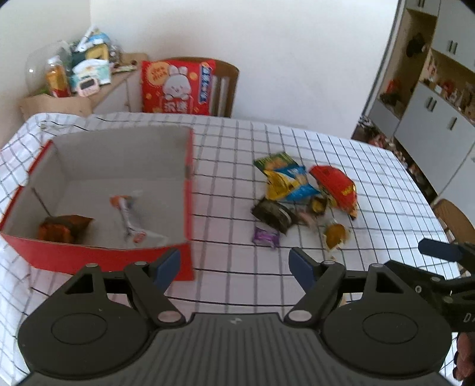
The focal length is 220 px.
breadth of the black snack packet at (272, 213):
38 millimeters.
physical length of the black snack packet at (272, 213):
66 millimeters.
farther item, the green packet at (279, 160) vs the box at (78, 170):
The green packet.
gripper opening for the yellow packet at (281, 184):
57 millimeters.
